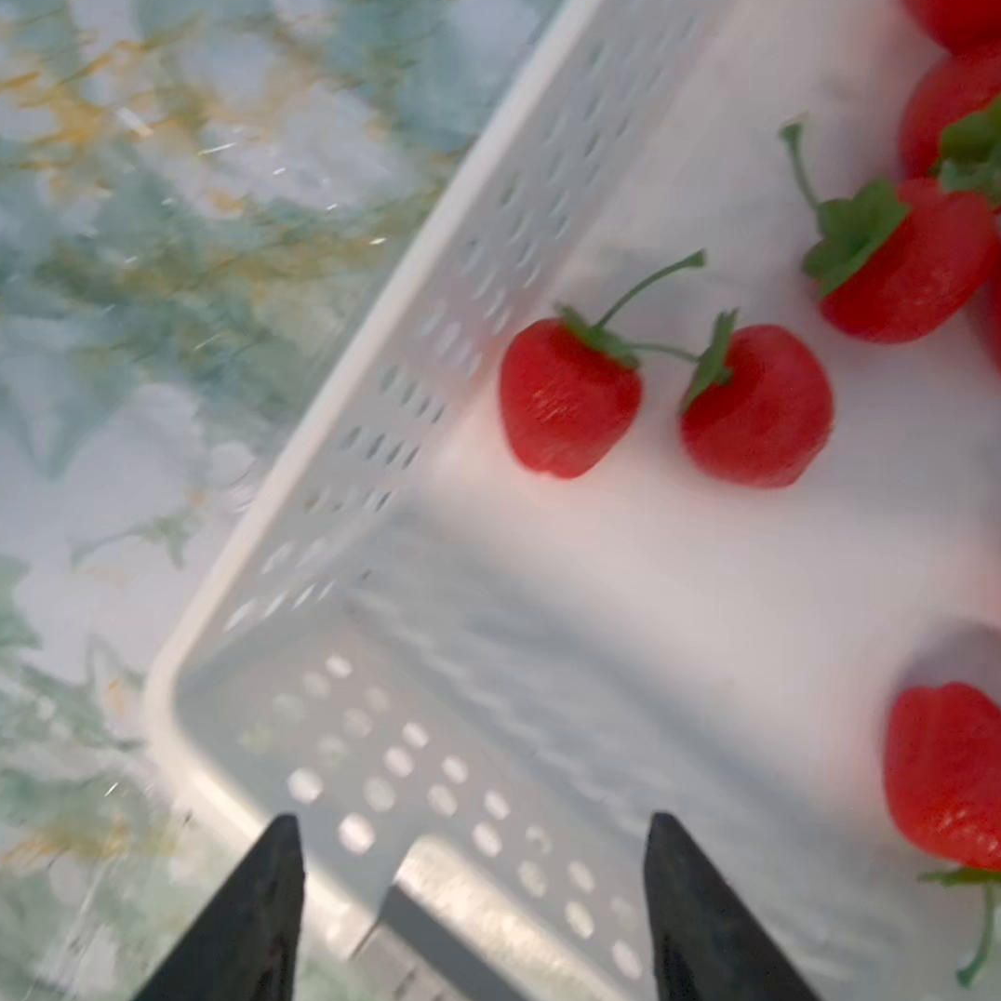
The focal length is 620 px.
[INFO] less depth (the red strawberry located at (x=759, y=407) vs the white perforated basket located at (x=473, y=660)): the red strawberry
